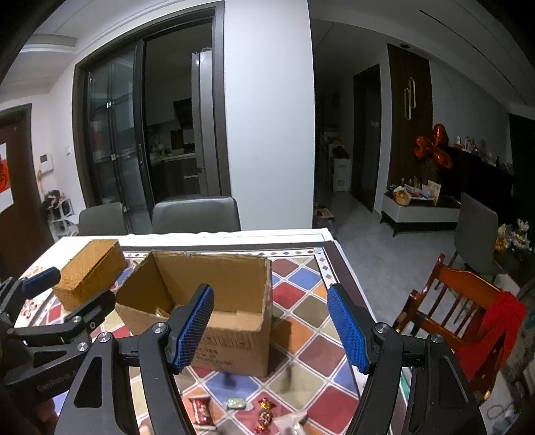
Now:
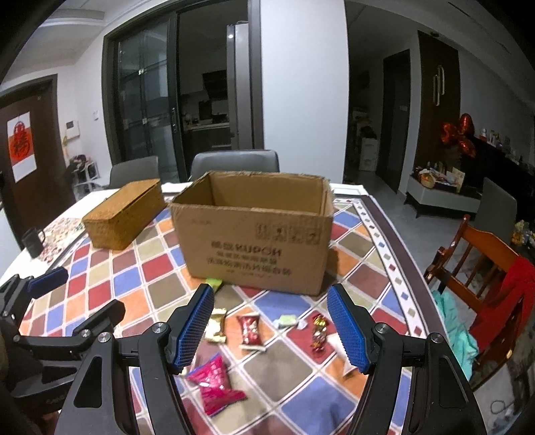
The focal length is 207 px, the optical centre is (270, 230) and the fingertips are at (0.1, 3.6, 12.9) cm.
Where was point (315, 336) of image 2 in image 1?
[261, 418]
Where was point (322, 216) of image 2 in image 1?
[248, 331]
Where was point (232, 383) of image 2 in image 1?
out of view
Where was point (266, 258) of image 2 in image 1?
[205, 354]
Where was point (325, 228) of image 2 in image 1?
[253, 338]
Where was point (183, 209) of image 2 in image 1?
[123, 309]
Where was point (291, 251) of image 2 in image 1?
[225, 351]
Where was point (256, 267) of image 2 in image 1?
[199, 357]
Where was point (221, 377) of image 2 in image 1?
out of view
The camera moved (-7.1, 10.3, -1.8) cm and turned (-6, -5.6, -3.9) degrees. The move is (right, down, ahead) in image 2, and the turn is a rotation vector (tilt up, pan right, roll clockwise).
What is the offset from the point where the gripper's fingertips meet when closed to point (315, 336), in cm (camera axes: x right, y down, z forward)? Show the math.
Same point in image 1: (261, 418)
Lens distortion: too large to triangulate
Depth ≈ 24.2 cm
Right of the camera ≈ 5.9 cm
Down from the camera ≈ 13.9 cm
Offset = (right, down, depth) - fingertips = (5.9, 13.9, 24.2) - (0.1, 3.6, 12.9) = (5.8, 10.3, 11.3) cm
Is that point where the fingertips would close? no
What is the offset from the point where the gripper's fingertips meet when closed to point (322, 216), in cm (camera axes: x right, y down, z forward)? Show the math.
Same point in image 1: (248, 331)
Lens distortion: too large to triangulate
Depth ≈ 23.5 cm
Right of the camera ≈ 6.1 cm
Down from the camera ≈ -1.6 cm
Offset = (right, down, depth) - fingertips = (6.1, -1.6, 23.5) - (0.1, 3.6, 12.9) = (6.0, -5.2, 10.6) cm
Is that point where the fingertips would close? no
